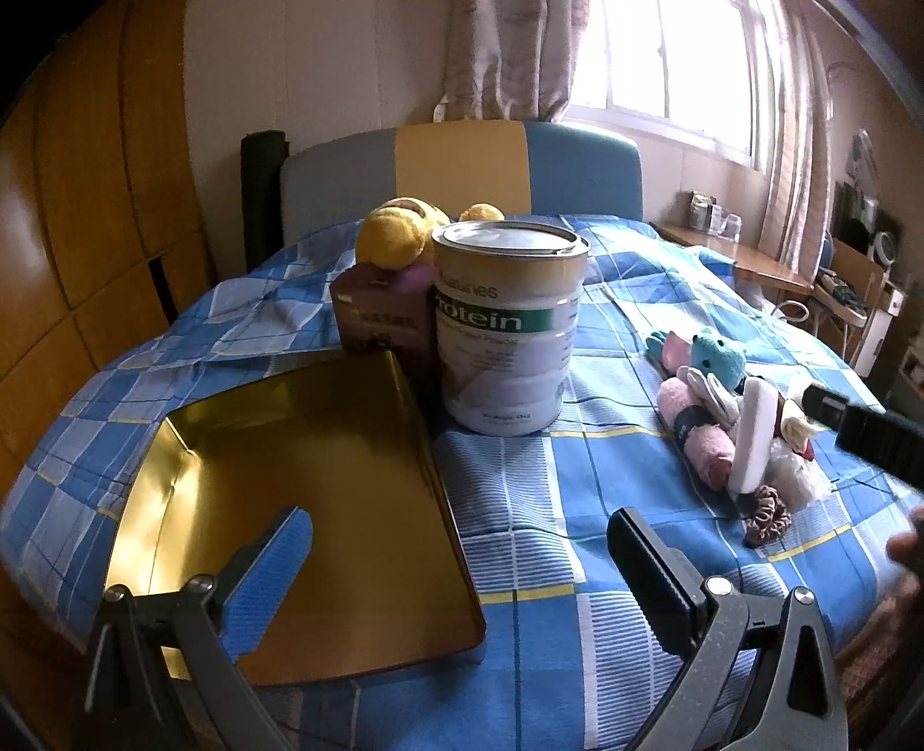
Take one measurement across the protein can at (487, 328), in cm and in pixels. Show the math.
True size ~ 11.2 cm
Endpoints: (436, 330), (574, 327)
Apparent size = sqrt((574 - 436)**2 + (330 - 327)**2) = 138 px
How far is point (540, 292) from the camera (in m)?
0.232
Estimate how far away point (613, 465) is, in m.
0.281
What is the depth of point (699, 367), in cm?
31.4
